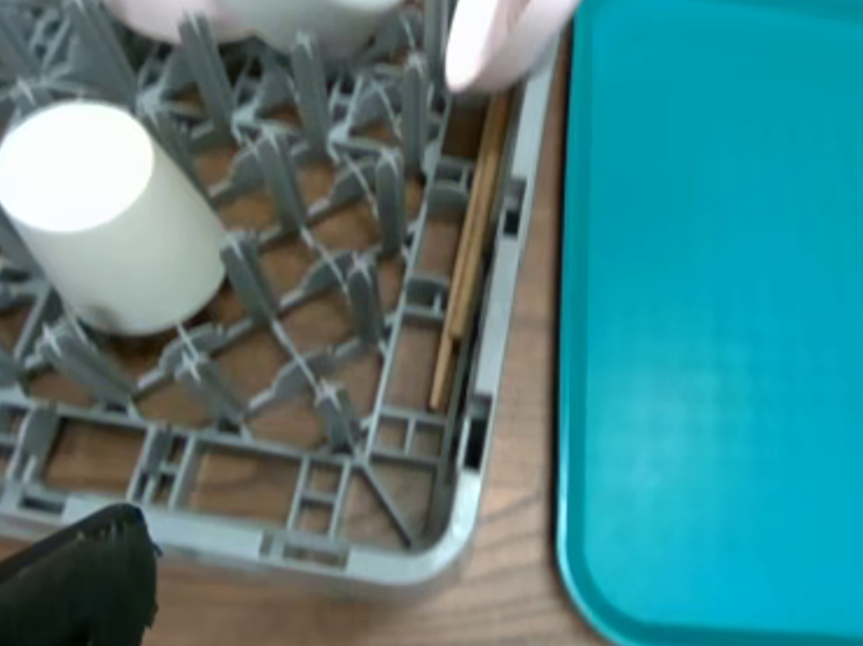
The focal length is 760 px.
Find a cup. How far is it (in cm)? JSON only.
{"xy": [122, 232], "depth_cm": 28.4}
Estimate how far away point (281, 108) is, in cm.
43.4
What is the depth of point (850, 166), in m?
0.470
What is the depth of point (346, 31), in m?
0.383
